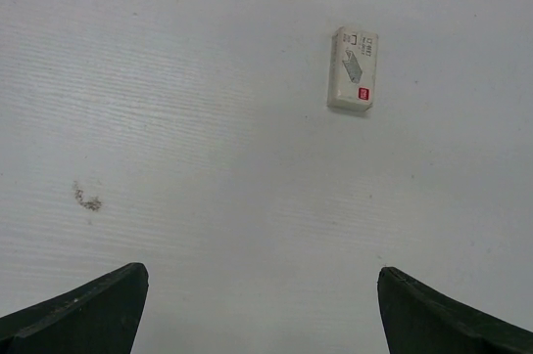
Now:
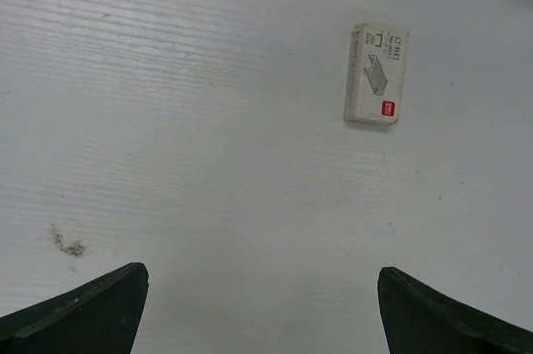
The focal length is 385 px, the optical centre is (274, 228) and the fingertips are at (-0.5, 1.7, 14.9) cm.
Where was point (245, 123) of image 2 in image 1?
[245, 104]
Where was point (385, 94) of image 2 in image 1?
[361, 82]
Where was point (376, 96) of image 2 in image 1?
[353, 83]
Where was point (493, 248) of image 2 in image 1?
[464, 225]
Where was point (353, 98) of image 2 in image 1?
[334, 85]
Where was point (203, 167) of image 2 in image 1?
[208, 139]
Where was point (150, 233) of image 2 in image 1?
[159, 192]
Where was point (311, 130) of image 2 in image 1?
[299, 113]
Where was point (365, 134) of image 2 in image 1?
[346, 118]
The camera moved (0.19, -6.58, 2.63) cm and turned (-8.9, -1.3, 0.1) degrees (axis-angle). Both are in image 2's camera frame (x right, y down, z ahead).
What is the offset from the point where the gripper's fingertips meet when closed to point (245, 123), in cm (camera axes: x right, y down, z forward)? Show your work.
In image 1: (245, 104)
Lens distortion: small
Without the rotation = (245, 104) rotated by (8.9, 1.3, -0.1) degrees = (252, 34)
Shift in y = 34 - 123 = -89 px
Pixels from centre = 34 - 228 = -194 px
Depth = (focal length · move down - pixels from centre · move ahead) / shift = (385 · (-6.58) - (-194) · 2.63) / (-89) = (-2533.3 - (-510.22)) / (-89) = -2023.08 / (-89) = 22.7 cm
Right of the camera = (x - centre x) · depth / focal length = (245 - 274) · 22.7 / 385 = -1.7 cm
Down from the camera = (y - centre y) · depth / focal length = (123 - 228) · 22.7 / 385 = -6.2 cm
From the fingertips = (right, down, depth) - fingertips = (-1.7, -6.2, 22.7) - (-0.5, 1.7, 14.9) = (-1.2, -7.9, 7.8) cm
Between the fingers? no
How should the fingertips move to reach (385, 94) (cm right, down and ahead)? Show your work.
In image 1: (361, 82)
Lens distortion: small
Without the rotation = (361, 82) rotated by (8.9, 1.3, -0.1) degrees = (377, 7)
Shift in y = 7 - 94 = -87 px
Pixels from centre = 7 - 228 = -221 px
Depth = (focal length · move down - pixels from centre · move ahead) / shift = (385 · (-6.58) - (-221) · 2.63) / (-87) = (-2533.3 - (-581.23)) / (-87) = -1952.07 / (-87) = 22.4 cm
Right of the camera = (x - centre x) · depth / focal length = (385 - 274) · 22.4 / 385 = 6.5 cm
Down from the camera = (y - centre y) · depth / focal length = (94 - 228) · 22.4 / 385 = -7.8 cm
From the fingertips = (right, down, depth) - fingertips = (6.5, -7.8, 22.4) - (-0.5, 1.7, 14.9) = (7.0, -9.5, 7.5) cm
Between the fingers? no
